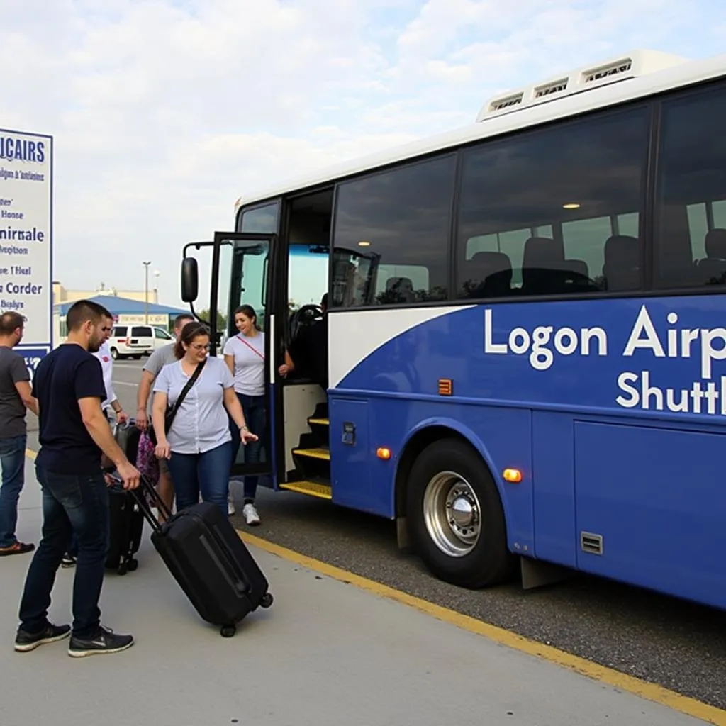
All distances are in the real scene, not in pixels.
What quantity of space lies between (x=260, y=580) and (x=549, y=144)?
3.08 meters

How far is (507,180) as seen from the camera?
5230 mm

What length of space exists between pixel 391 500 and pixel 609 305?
2374mm

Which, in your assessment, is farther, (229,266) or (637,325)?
(229,266)

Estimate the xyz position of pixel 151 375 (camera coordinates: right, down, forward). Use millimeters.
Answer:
(-1727, 101, 6809)

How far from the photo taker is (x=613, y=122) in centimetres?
463

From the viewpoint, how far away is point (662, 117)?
4387 mm

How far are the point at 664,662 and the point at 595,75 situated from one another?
136 inches

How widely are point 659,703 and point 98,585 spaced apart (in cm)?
279

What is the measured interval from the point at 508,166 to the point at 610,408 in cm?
171

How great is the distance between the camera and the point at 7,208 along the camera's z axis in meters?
9.17

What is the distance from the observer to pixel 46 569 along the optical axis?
173 inches

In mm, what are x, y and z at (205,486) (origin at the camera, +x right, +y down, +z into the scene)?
(-1053, 821, 5570)

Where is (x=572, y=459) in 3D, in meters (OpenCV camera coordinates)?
(1.18, 0.54, 4.71)

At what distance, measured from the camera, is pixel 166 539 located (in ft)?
14.9

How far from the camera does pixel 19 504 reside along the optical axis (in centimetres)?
815

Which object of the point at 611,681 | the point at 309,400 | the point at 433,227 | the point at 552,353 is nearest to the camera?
the point at 611,681

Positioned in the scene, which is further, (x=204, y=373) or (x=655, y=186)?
(x=204, y=373)

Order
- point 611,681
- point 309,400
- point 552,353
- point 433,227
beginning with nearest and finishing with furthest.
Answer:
point 611,681, point 552,353, point 433,227, point 309,400

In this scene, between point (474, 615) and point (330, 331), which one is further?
point (330, 331)

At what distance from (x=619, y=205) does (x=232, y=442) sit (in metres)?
3.26

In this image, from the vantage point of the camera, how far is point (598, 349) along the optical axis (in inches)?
178

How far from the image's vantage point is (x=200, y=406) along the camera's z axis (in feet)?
18.1
